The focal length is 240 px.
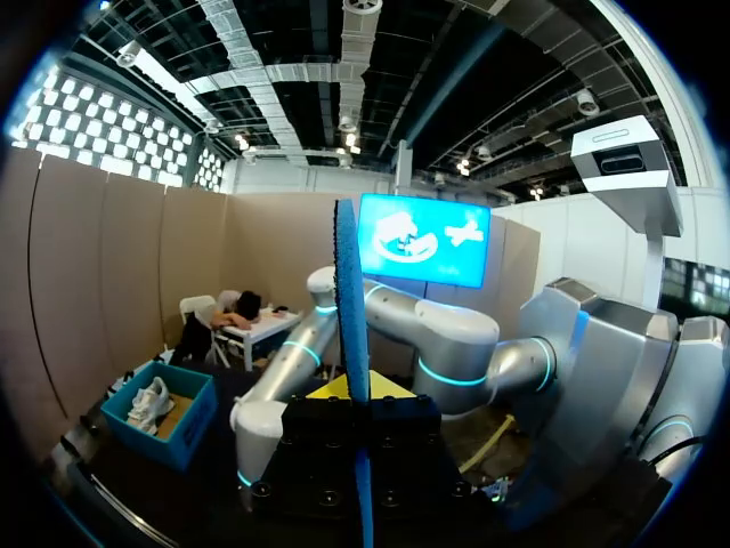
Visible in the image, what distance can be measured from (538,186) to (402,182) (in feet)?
13.551

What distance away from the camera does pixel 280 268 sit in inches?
92.86

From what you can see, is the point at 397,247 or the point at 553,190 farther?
the point at 553,190

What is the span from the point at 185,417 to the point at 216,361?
143.8cm

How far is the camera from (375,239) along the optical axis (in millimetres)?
1895

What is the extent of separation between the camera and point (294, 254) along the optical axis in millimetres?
2329

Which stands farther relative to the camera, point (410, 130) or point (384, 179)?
point (384, 179)

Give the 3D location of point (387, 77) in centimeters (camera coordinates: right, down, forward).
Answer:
(46.9, -394.6, 345.5)

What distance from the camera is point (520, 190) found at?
590.1 centimetres

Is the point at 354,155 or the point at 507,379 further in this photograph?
the point at 354,155

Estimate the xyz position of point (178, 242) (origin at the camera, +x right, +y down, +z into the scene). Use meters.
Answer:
(-1.899, -0.382, 1.931)

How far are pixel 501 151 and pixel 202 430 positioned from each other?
7.039m

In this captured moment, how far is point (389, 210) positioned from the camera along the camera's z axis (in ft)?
5.988

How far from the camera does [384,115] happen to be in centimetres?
498.0

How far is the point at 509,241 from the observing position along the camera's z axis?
221.3 centimetres

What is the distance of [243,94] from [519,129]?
5885mm

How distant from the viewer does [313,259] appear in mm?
2321

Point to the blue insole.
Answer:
(351,309)
